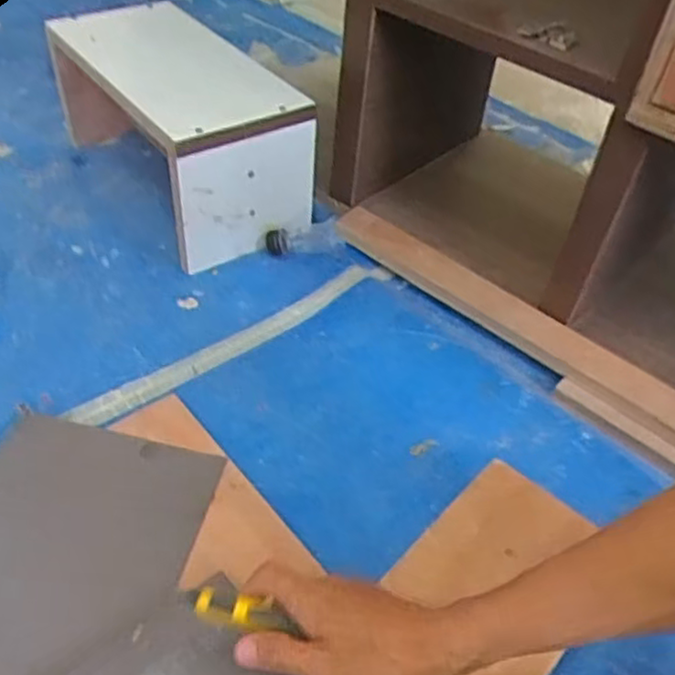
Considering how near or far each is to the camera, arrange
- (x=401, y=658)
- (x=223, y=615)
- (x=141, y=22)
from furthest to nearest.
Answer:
(x=141, y=22) → (x=223, y=615) → (x=401, y=658)

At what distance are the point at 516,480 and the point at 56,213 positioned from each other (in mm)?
678

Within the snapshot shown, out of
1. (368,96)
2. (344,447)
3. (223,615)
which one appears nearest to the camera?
(223,615)

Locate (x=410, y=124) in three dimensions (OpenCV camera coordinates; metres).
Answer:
(0.117, -0.341, 1.129)

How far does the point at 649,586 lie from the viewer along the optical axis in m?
0.342

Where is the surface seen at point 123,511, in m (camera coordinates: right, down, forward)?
(-0.185, 0.151, 0.611)

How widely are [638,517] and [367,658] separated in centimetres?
17.3

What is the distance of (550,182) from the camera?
104.5 cm

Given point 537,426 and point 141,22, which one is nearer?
point 537,426

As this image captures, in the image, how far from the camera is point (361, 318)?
0.812 metres

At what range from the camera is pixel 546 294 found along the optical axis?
2.644 ft

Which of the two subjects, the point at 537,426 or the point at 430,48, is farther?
the point at 430,48

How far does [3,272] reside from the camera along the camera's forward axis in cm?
84.1

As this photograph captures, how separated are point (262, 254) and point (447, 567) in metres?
0.478

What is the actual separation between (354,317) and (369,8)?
0.358 metres

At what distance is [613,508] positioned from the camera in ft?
2.122

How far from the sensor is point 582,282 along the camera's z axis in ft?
2.613

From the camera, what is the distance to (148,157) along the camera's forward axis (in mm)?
1056

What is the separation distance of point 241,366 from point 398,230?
27.8 cm

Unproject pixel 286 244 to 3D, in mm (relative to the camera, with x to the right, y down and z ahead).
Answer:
(-65, -118, 899)

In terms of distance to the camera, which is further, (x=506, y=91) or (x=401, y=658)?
(x=506, y=91)

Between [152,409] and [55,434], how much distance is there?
0.092 meters

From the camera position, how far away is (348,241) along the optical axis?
89.8 centimetres
